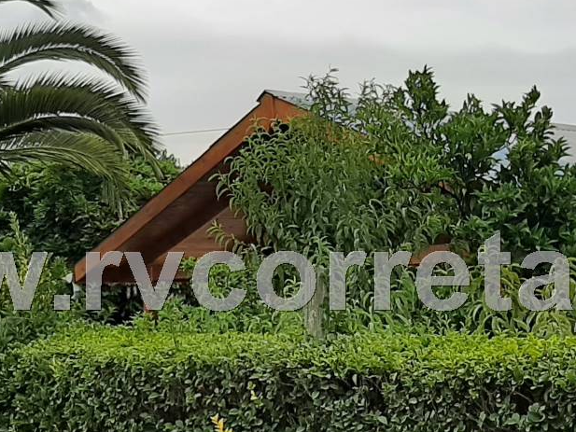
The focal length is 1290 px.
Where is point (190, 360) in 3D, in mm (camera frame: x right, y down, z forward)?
(-422, 631, 5643)

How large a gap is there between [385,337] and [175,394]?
104 centimetres

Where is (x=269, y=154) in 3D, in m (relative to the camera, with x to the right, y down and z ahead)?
(-0.10, -0.34, 7.09)

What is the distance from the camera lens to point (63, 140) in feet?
39.4

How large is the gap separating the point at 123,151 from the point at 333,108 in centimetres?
509

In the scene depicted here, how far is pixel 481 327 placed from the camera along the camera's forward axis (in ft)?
17.5

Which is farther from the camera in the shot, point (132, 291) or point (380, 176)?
point (132, 291)

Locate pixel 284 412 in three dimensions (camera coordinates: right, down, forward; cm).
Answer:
(-1, 80, 527)

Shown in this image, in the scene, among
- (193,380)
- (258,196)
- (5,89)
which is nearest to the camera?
(193,380)

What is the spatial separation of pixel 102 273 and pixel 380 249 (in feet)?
23.9

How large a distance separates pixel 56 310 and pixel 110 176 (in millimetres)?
5116

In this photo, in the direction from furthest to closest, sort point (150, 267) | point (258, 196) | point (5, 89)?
point (150, 267), point (5, 89), point (258, 196)

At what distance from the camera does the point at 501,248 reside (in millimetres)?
7318

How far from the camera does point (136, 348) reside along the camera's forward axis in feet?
19.9

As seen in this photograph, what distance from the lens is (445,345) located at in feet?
16.0

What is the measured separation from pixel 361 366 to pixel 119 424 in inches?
63.3

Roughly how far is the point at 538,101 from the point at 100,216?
50.8 feet

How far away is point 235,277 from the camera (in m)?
7.25

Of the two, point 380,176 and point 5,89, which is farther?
point 5,89

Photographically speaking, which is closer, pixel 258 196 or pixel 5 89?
pixel 258 196

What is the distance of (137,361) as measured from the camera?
5920 millimetres

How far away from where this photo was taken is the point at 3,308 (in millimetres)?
7163

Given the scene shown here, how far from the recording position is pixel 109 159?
12.1 metres
